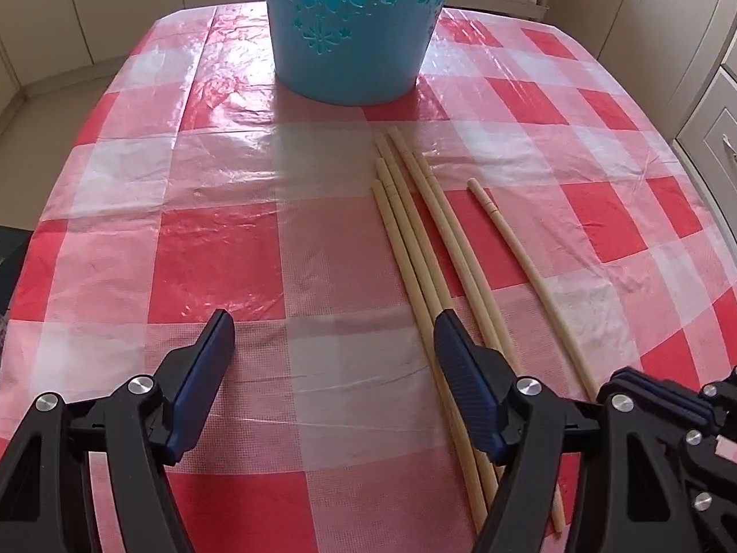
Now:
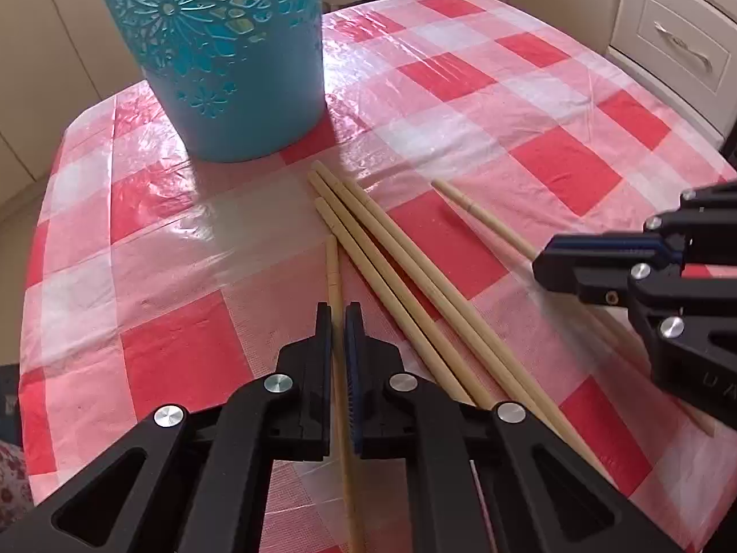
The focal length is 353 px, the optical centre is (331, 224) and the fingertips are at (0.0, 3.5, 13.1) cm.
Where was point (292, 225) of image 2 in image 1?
[357, 171]
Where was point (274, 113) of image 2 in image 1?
[371, 72]
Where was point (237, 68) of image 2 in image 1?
[359, 19]
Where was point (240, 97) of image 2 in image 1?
[349, 46]
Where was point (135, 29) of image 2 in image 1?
out of view
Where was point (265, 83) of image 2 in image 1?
[377, 42]
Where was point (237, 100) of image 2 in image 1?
[346, 46]
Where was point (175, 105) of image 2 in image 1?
[286, 30]
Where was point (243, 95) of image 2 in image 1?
[353, 45]
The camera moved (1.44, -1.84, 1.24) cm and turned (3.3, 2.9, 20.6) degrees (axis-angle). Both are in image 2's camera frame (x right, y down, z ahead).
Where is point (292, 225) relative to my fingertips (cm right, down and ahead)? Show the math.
Same point in image 1: (357, 171)
Lens distortion: small
Without the rotation = (357, 171) rotated by (-3.3, -2.9, -20.6) degrees = (323, 189)
Parallax in y = 189 − 225 = -36 px
Pixels from centre = 189 − 224 = -35 px
Depth = (focal length × move down − pixels from centre × move ahead) / parallax = (353 × (-1.84) − (-35) × 1.24) / (-36) = (-649.52 − (-43.4)) / (-36) = -606.12 / (-36) = 16.8 cm
Right of the camera = (x − centre x) × depth / focal length = (292 − 331) × 16.8 / 353 = -1.9 cm
Down from the camera = (y − centre y) × depth / focal length = (225 − 224) × 16.8 / 353 = 0.0 cm
Offset = (right, down, depth) − fingertips = (-1.9, 0.0, 16.8) − (0.0, 3.5, 13.1) = (-1.9, -3.5, 3.7) cm
Between the fingers? no
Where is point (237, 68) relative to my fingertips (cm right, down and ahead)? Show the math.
Same point in image 1: (359, 19)
Lens distortion: too large to triangulate
Estimated depth ≈ 14.7 cm
Right of the camera ≈ -4.3 cm
Down from the camera ≈ -7.2 cm
Offset = (right, down, depth) − fingertips = (-4.3, -7.2, 14.7) − (0.0, 3.5, 13.1) = (-4.3, -10.7, 1.6) cm
Between the fingers? no
